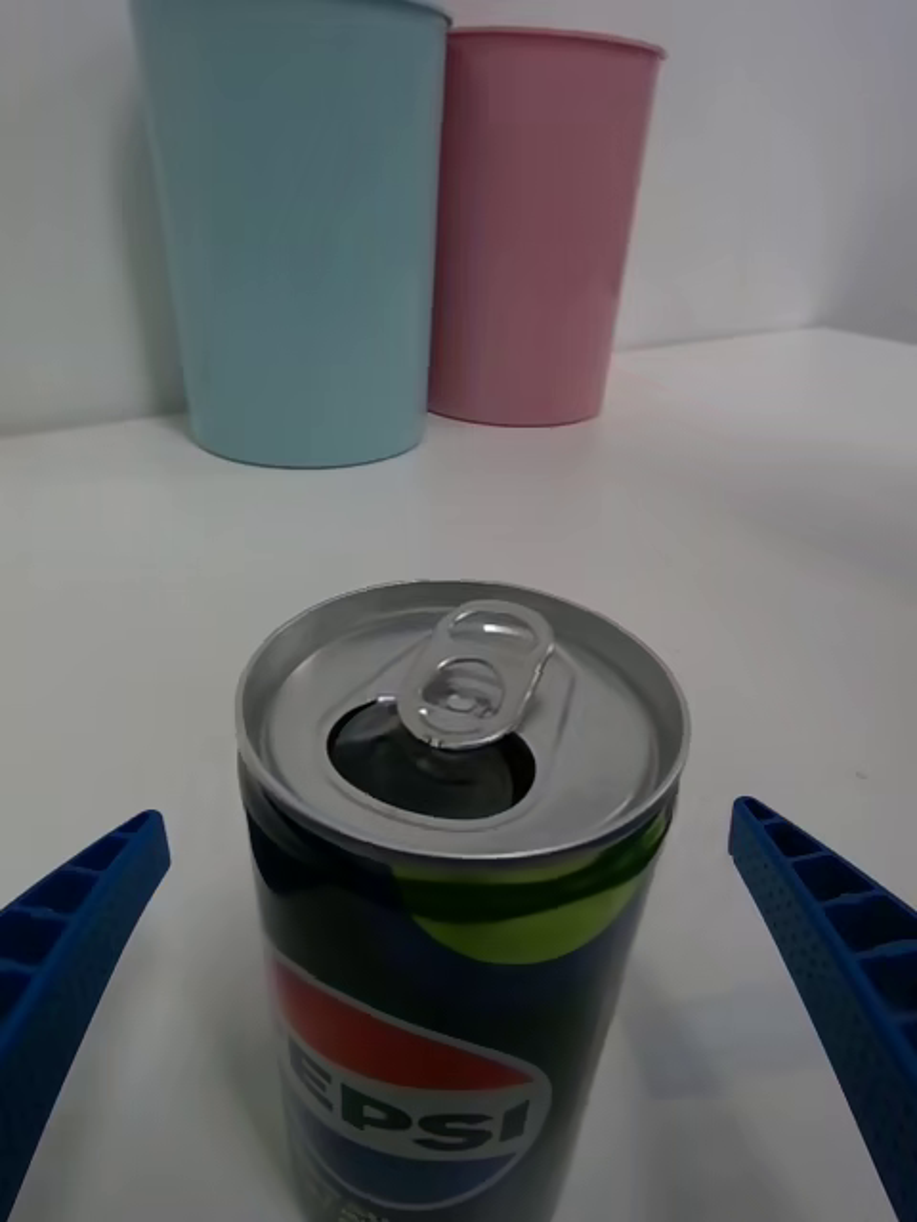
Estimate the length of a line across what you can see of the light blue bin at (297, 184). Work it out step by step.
Actual size ≈ 14.3 cm
Opposite edges: (167, 232), (434, 232)
Apparent size = 434 - 167 = 267 px
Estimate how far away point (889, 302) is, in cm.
98.6
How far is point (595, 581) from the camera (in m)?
0.33
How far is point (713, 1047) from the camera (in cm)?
15.6
